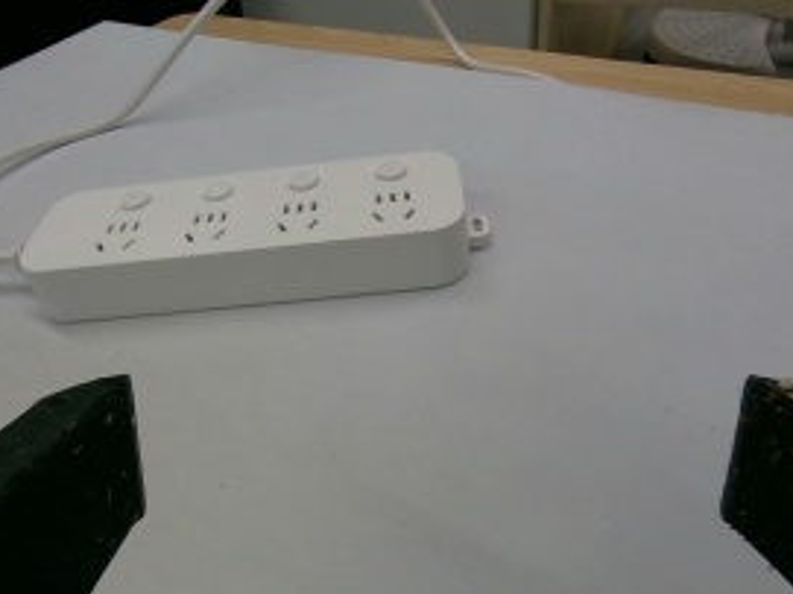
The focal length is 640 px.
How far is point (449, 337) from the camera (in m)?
0.26
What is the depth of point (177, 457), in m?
0.23
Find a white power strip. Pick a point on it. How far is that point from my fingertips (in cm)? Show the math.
Where the fingertips would meet: at (421, 388), depth ≈ 11.2 cm
White power strip: at (247, 232), depth ≈ 27.9 cm
Forward = object depth - fingertip depth = 27.9 - 11.2 = 16.7 cm
Right of the fingertips ≈ -6.3 cm
Down from the fingertips ≈ -5.8 cm
Straight-line distance = sqrt(forward^2 + right^2 + down^2) = sqrt(16.7^2 + (-6.3)^2 + (-5.8)^2) = 18.8 cm
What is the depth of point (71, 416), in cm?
7.9
